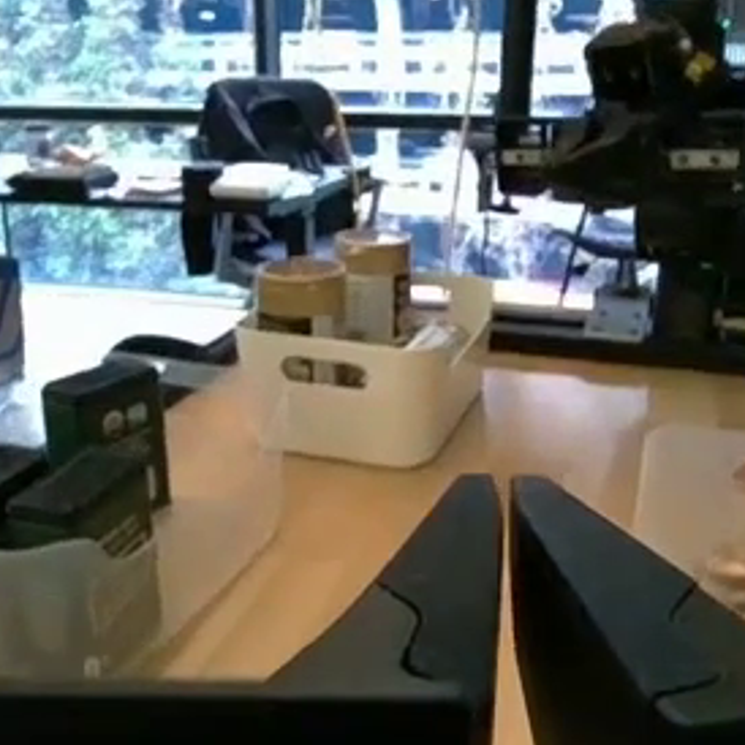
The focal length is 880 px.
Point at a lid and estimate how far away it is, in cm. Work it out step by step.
Pixel: (300, 284)
Endpoints: (256, 286), (343, 286)
Size in the image = 343 - 256 = 87 px
Actual size ≈ 5.4 cm
Depth = focal length × actual size / size in the image = 880 × 5.4 / 87 = 54.6 cm
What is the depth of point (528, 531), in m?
0.09
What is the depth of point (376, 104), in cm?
350.2
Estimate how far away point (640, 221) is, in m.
0.70
